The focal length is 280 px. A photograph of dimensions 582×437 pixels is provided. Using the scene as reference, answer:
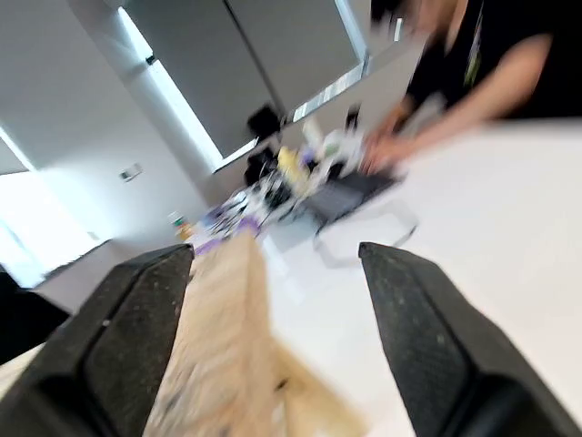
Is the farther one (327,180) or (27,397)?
(327,180)

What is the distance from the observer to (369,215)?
62.1 centimetres

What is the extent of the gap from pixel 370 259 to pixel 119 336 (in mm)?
75

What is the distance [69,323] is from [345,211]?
2.198 ft

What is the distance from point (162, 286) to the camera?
0.08 meters

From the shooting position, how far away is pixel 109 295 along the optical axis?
2.49 inches

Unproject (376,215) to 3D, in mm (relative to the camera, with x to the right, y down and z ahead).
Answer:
(200, -42, 604)

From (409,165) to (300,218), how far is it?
13.30 inches

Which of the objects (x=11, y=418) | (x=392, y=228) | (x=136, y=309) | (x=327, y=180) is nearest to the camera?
(x=11, y=418)

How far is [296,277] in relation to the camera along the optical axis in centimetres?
57.0

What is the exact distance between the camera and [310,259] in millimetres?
599

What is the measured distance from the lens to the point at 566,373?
21.1 cm

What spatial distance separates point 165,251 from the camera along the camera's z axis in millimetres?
86

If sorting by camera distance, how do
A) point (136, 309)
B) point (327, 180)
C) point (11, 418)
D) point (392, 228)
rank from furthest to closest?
1. point (327, 180)
2. point (392, 228)
3. point (136, 309)
4. point (11, 418)

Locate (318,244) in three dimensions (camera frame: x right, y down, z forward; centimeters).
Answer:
(7.9, 2.3, 64.4)

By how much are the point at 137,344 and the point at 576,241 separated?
419mm

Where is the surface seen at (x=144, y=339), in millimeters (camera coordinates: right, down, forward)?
(-35, 26, 69)

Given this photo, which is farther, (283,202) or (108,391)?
(283,202)

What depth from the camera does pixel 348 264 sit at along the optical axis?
0.50m

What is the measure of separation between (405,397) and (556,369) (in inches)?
9.62

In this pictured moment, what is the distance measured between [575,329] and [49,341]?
0.35m

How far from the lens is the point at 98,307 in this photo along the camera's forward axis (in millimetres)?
61

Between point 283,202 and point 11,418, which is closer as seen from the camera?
point 11,418
